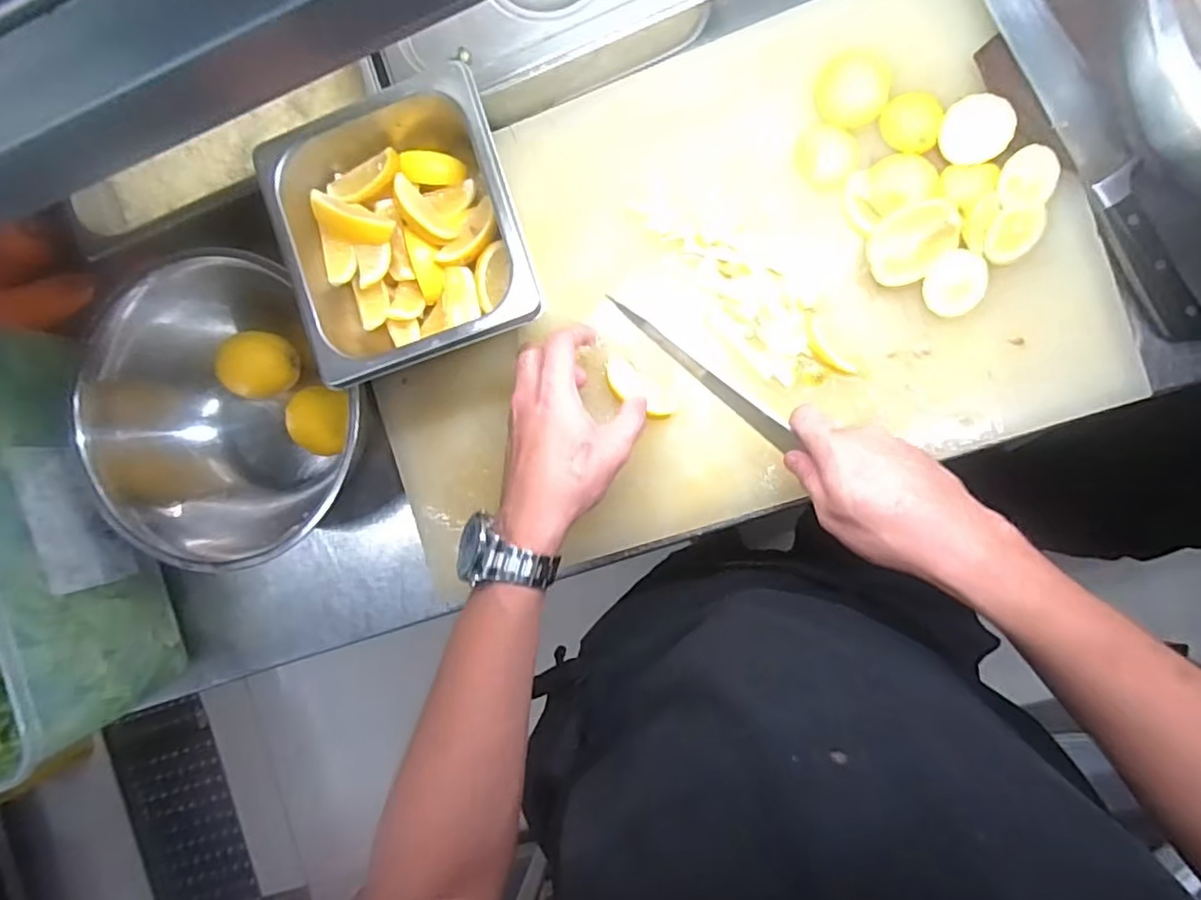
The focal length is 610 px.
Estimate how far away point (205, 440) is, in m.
0.46
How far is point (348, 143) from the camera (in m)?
0.39
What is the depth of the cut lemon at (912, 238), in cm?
44.2
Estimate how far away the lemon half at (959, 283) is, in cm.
43.8
